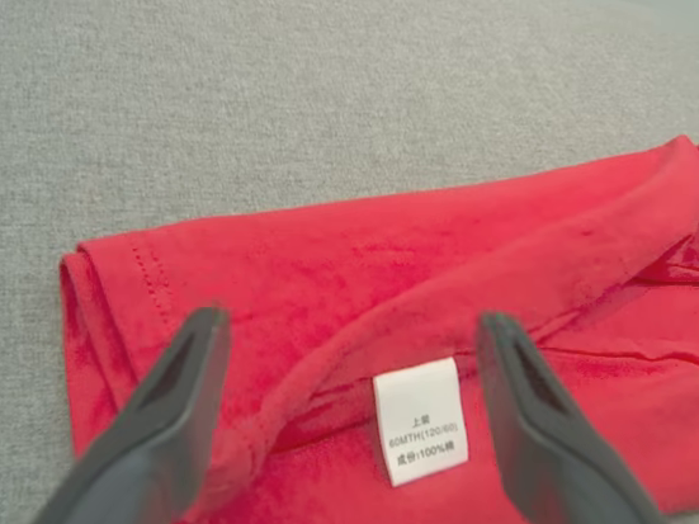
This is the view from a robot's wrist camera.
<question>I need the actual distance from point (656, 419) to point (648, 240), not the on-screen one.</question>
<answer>The estimated distance from point (648, 240) to point (656, 419) is 68 mm.</answer>
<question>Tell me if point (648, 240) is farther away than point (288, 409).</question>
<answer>Yes.</answer>
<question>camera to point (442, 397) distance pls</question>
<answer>The z-distance from the camera to point (442, 397) is 175 mm.</answer>
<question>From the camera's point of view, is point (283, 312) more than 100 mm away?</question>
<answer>Yes.</answer>
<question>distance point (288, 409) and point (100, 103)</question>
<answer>A string stretched from point (288, 409) to point (100, 103) would measure 153 mm.</answer>
